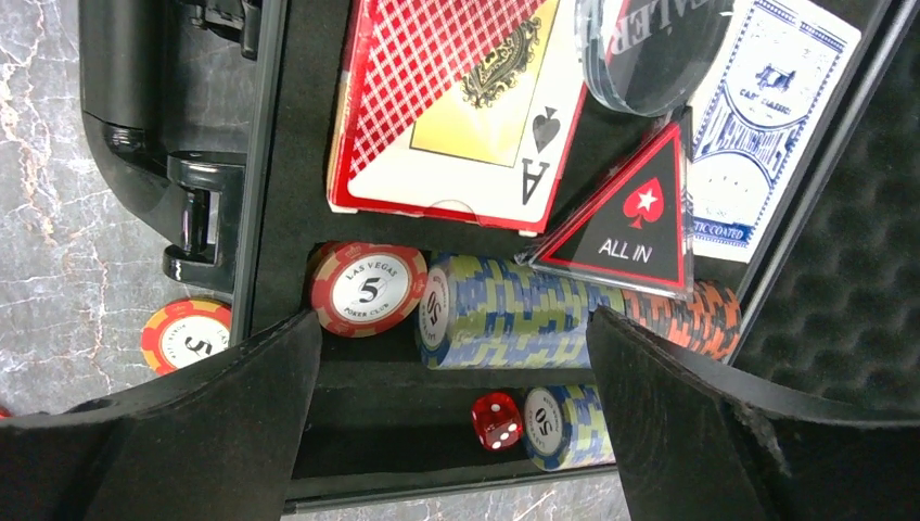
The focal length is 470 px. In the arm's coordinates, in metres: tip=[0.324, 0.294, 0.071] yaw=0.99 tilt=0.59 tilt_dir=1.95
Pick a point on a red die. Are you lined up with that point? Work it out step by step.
Red die: at (496, 417)
Going straight down, the gripper lands at: (452, 314)
Gap right in the picture ≈ 0.027 m
Gap up in the picture ≈ -0.067 m
Picture right, in the arm's axes = (cos(yaw), sin(yaw)) = (cos(0.99), sin(0.99)) = (0.549, 0.836)
Picture up, in the arm's axes = (-sin(yaw), cos(yaw)) = (-0.836, 0.549)
Move = gap right × picture right + gap up × picture up = 0.027 × (0.549, 0.836) + (-0.067) × (-0.836, 0.549) = (0.071, -0.014) m
Goal = tip + move = (0.324, 0.294) + (0.071, -0.014) = (0.395, 0.280) m
Distance to move = √(0.071² + (-0.014)²) = 0.072 m
Lined up (within 0.02 m)? 0.072 ≥ 0.02, so no
